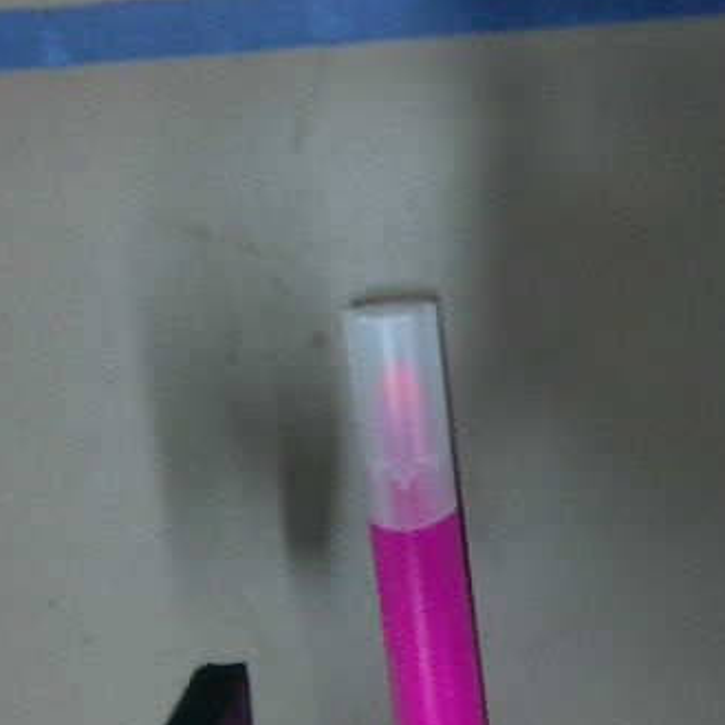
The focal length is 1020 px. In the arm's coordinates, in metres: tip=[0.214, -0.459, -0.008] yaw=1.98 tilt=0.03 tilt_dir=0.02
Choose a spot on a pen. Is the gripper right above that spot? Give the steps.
Pen: at (391, 336)
Spot straight below the gripper: (552, 651)
Offset right in the picture ≈ -0.024 m
Offset up in the picture ≈ 0.054 m
Picture right, in the arm's axes = (cos(yaw), sin(yaw)) = (cos(1.98), sin(1.98)) = (-0.398, 0.917)
Picture up, in the arm's axes = (-sin(yaw), cos(yaw)) = (-0.917, -0.398)
Move = offset right * picture right + offset up * picture up = -0.024 * (-0.398, 0.917) + 0.054 * (-0.917, -0.398) = (-0.040, -0.043) m
Goal = tip + move = (0.214, -0.459) + (-0.040, -0.043) = (0.174, -0.502) m
Distance to move = sqrt((-0.040)^2 + (-0.043)^2) = 0.059 m
Lined up (within 0.02 m)? 0.059 >= 0.02, so no
